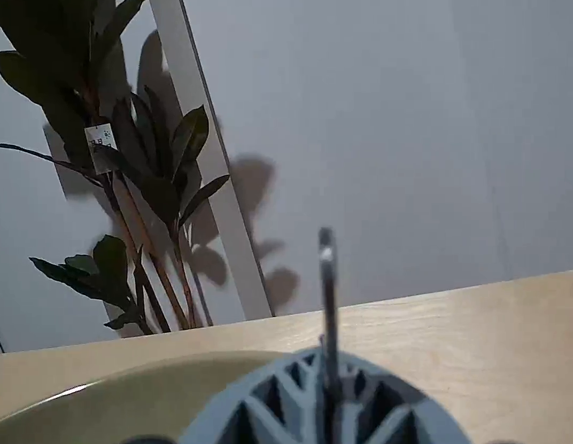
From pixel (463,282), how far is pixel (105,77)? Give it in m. 1.230 m.
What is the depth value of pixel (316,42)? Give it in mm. 1517 mm.
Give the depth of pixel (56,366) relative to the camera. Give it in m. 0.536 m.
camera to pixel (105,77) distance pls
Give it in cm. 148.7 cm.
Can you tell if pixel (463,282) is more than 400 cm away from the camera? No.
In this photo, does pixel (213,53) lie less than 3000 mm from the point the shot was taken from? Yes.
